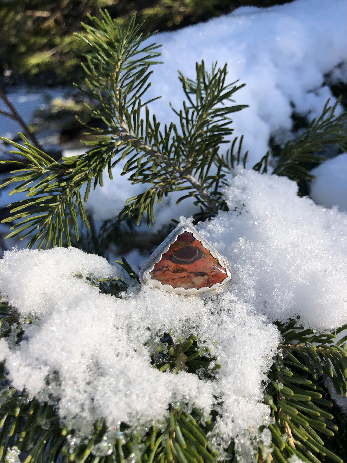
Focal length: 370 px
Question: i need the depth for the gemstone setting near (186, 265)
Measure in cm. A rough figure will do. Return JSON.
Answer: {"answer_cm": 11}

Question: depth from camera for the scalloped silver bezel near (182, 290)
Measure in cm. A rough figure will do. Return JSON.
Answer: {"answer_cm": 11}

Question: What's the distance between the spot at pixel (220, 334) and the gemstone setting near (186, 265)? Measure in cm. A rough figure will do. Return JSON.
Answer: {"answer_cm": 2}

